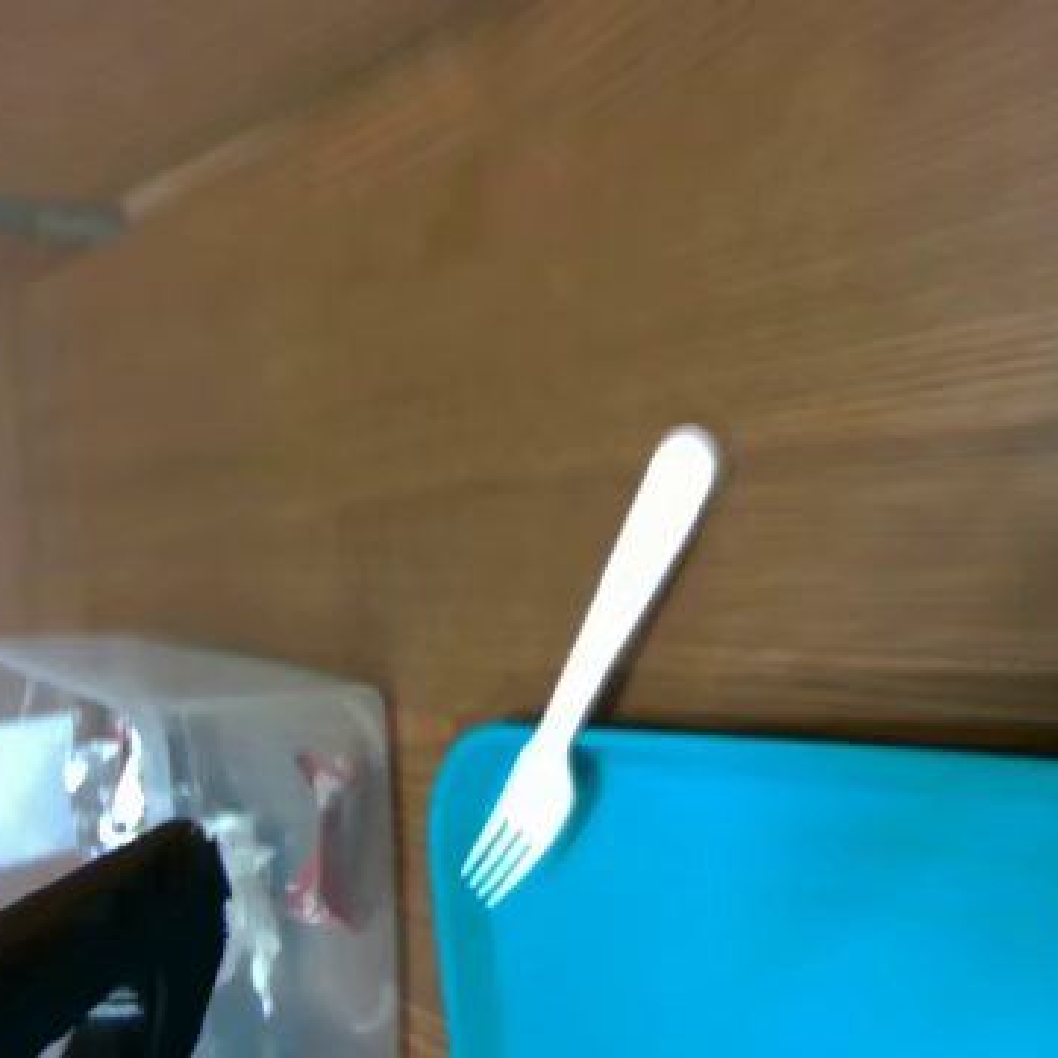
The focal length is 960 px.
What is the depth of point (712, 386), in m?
0.277
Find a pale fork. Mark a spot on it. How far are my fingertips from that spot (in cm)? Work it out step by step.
Where the fingertips would meet: at (651, 875), depth ≈ 9.5 cm
Pale fork: at (533, 806), depth ≈ 30.0 cm
Forward = object depth - fingertip depth = 30.0 - 9.5 = 20.5 cm
Right of the fingertips ≈ -3.7 cm
Down from the fingertips ≈ 5.4 cm
Straight-line distance = √(forward² + right² + down²) = √(20.5² + (-3.7)² + 5.4²) = 21.5 cm
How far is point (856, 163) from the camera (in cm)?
24.5
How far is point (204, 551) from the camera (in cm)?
48.3
